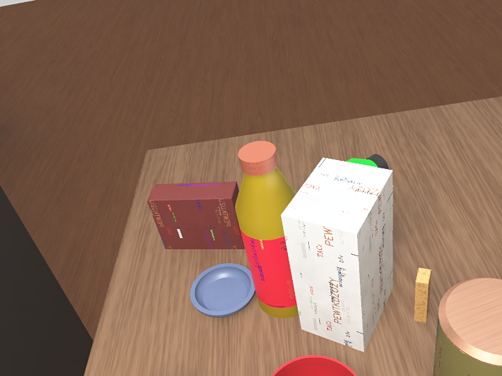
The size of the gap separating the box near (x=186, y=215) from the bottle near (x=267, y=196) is 2.2 in.
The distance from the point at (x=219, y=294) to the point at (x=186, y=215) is 3.6 in.
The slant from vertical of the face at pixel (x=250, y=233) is 0 degrees.
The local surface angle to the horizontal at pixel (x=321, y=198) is 0 degrees.
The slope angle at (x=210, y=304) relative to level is 1 degree.
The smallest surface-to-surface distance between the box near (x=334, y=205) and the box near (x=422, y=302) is 1.1 in.
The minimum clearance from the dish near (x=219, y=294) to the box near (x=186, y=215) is 1.3 in.
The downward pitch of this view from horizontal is 37 degrees.
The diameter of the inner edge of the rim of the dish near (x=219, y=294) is 2.3 in.
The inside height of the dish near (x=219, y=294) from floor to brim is 0.4 in.
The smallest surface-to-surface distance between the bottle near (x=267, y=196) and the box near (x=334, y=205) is 0.2 in.
